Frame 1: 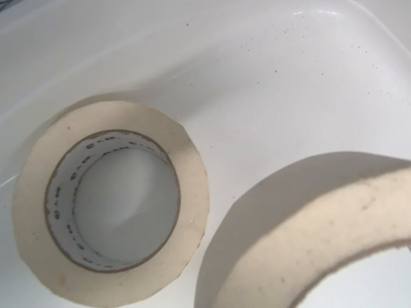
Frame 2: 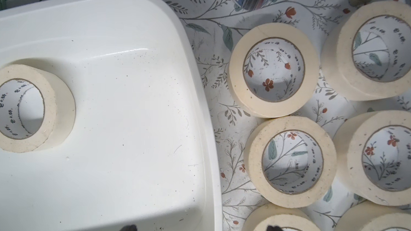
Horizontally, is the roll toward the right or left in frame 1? Left.
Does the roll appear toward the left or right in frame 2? Right.
